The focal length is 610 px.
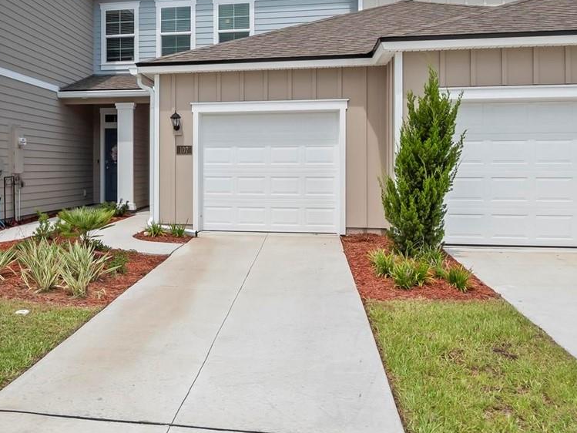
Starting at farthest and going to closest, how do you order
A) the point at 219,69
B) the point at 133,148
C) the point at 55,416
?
the point at 133,148 > the point at 219,69 > the point at 55,416

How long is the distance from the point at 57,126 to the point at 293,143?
6.46m

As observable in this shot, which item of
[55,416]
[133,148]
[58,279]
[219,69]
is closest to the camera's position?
[55,416]

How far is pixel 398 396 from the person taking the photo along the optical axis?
4.25m

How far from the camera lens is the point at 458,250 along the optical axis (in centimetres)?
999

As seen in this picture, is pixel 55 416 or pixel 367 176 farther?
pixel 367 176

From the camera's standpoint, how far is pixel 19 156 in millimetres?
12077

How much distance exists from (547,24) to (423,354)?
23.1 ft

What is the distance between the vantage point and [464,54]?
9977mm

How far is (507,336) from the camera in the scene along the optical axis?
5557 millimetres

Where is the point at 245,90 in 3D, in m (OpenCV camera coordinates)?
(-0.82, -2.30, 11.07)

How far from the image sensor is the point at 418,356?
4.99 m

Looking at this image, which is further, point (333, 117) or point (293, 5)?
point (293, 5)

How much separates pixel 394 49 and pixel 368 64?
1133 mm

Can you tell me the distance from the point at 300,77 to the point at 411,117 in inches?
117

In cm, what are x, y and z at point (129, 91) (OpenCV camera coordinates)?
(-383, -301, 1409)

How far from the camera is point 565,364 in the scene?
492 centimetres

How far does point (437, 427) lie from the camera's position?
148 inches

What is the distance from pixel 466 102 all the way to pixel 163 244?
206 inches

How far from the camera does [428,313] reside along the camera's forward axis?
620 cm

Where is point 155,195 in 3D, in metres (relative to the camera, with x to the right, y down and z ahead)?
(-2.52, -0.40, 11.28)

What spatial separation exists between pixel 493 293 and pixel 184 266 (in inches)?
146

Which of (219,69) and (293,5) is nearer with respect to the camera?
(219,69)
